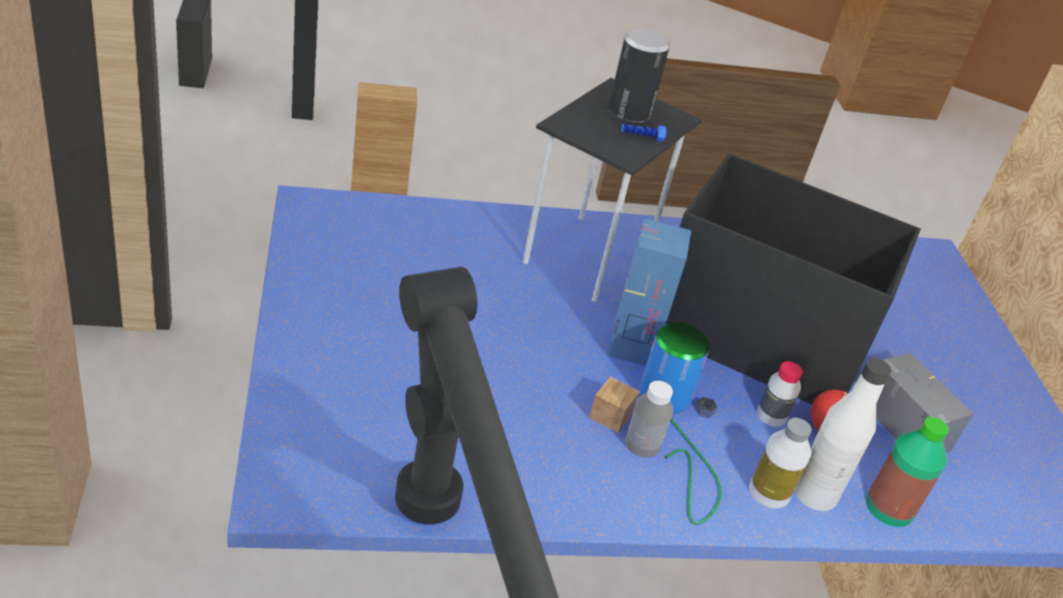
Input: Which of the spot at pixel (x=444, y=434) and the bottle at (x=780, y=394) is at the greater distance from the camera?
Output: The bottle at (x=780, y=394)
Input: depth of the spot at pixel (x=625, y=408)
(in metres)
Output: Approximately 1.44 m
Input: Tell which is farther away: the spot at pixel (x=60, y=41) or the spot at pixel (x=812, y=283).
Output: The spot at pixel (x=60, y=41)
